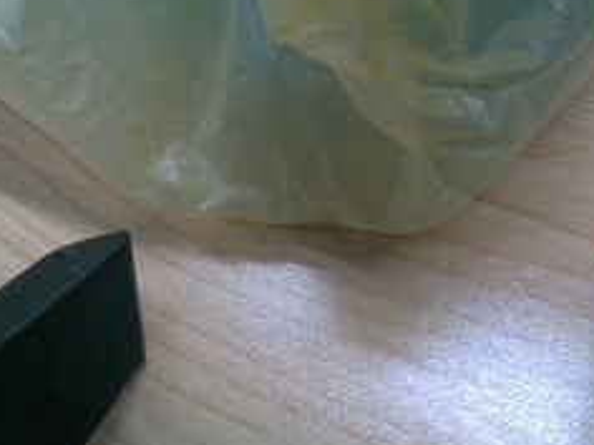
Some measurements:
Find the difference in distance from the camera, the spot at pixel [466, 207] versus the spot at pixel [94, 353]. (in centimeters) No need to be exact. -> Approximately 4 cm
How far into the scene is the spot at pixel [396, 426], counting from the camera in centimeters? No need to be exact. -> Approximately 9 cm
Range to the spot at pixel [333, 204] in centimeters? No need to be exact. -> Approximately 10 cm
How far is the spot at pixel [164, 436] from the spot at pixel [94, 353] in centimeters? No need to be exact. -> Approximately 3 cm
how far is the spot at pixel [396, 426] from the spot at pixel [466, 207] in real life
(in centimeters) No need to be exact. -> Approximately 5 cm
Depth estimate for the spot at pixel [164, 436], please. (in centimeters) No need to be exact. -> Approximately 10 cm
